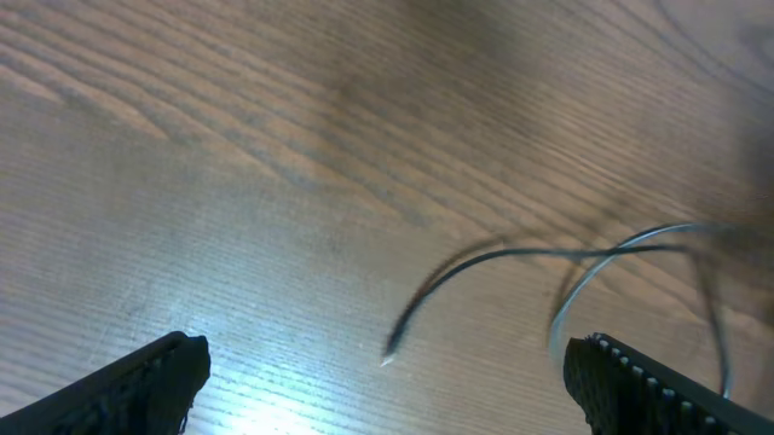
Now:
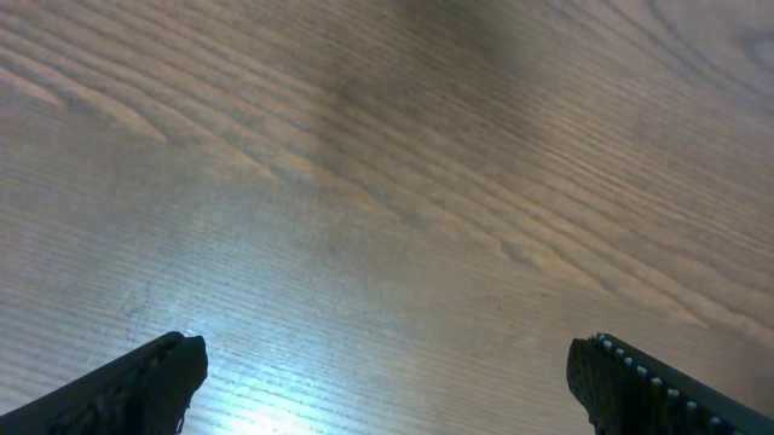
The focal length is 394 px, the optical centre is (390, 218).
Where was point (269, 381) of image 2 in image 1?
[270, 380]
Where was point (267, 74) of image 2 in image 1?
[268, 71]
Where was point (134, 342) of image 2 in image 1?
[135, 341]
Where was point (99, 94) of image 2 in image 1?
[99, 92]
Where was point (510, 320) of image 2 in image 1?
[513, 319]
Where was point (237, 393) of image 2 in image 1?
[238, 392]
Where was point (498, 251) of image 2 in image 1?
[501, 250]
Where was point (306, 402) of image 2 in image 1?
[307, 402]
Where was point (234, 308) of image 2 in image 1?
[235, 307]
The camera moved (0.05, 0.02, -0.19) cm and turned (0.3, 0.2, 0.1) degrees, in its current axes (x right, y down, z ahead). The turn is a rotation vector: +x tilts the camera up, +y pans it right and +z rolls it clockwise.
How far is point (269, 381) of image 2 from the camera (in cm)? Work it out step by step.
Same point in image 1: (270, 380)
Lens distortion: small
With the camera's turn undone = (270, 380) rotated by (-0.3, -0.2, -0.1) degrees = (269, 383)
Disparity in y = 383 - 381 = 2 px, too small to triangulate
Estimated depth ≈ 26.5 cm
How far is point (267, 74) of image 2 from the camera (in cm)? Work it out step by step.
Same point in image 1: (268, 71)
Lens distortion: small
With the camera's turn undone = (268, 71) rotated by (-0.3, -0.2, -0.1) degrees = (266, 73)
Disparity in x = 266 - 267 = -1 px, too small to triangulate
Estimated depth ≈ 25.8 cm
